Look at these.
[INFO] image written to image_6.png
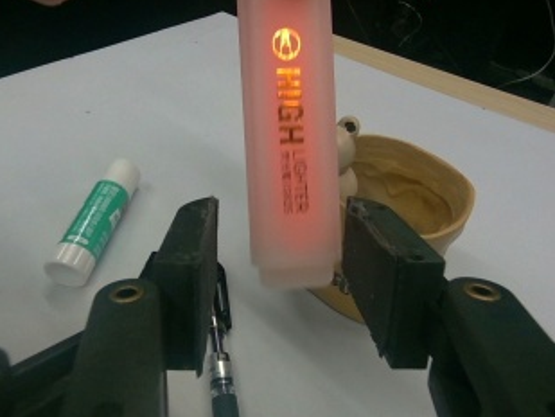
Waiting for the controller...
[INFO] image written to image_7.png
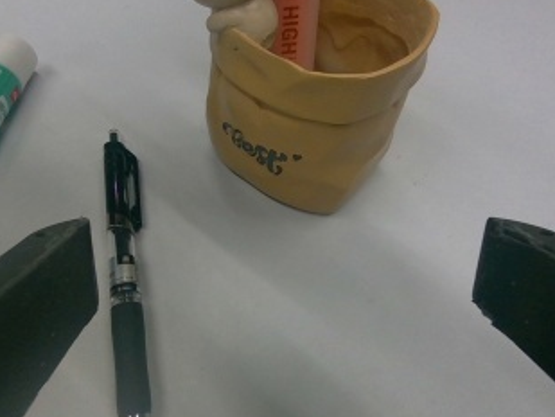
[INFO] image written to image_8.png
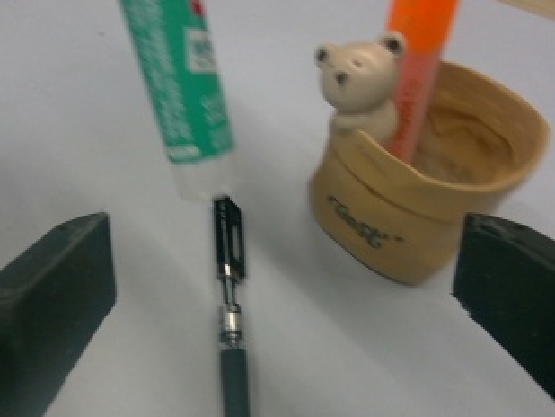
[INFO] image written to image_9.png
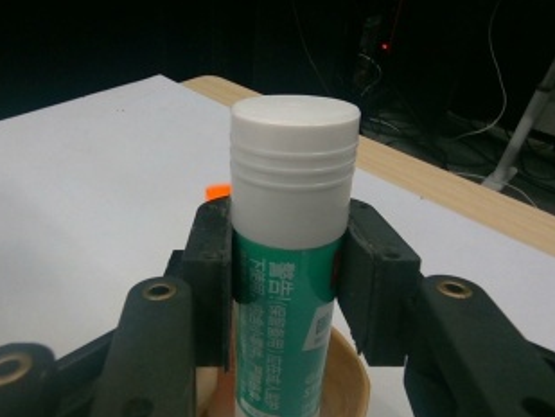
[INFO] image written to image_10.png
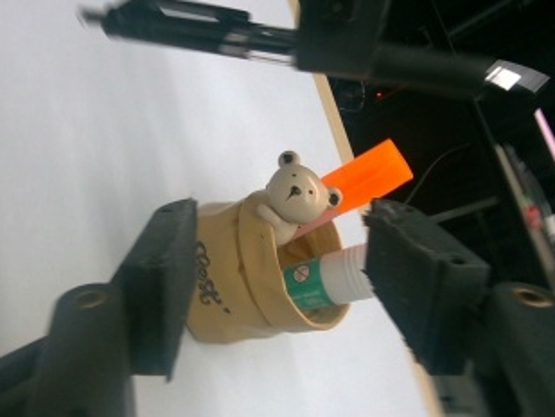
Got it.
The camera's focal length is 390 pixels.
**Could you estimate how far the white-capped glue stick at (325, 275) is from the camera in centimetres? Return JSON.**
{"result_cm": 18.8}

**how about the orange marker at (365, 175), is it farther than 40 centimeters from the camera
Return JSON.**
{"result": false}

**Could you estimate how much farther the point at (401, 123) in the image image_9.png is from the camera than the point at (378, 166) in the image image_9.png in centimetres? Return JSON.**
{"result_cm": 147.6}

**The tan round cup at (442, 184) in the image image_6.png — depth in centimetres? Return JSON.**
{"result_cm": 20.4}

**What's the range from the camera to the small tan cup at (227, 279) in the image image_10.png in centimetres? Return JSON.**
{"result_cm": 18.9}

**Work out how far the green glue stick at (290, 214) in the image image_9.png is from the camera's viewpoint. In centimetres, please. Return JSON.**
{"result_cm": 7.7}

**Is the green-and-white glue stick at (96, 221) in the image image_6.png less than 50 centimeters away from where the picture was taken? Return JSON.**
{"result": true}

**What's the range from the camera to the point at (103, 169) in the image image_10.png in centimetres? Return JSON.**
{"result_cm": 20.7}

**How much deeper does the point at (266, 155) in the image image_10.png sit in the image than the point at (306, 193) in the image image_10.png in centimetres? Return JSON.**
{"result_cm": 17.6}

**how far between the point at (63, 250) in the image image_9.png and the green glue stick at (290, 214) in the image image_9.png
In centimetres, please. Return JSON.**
{"result_cm": 25.5}

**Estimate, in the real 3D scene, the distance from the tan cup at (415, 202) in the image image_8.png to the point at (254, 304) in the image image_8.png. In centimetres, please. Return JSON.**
{"result_cm": 8.9}

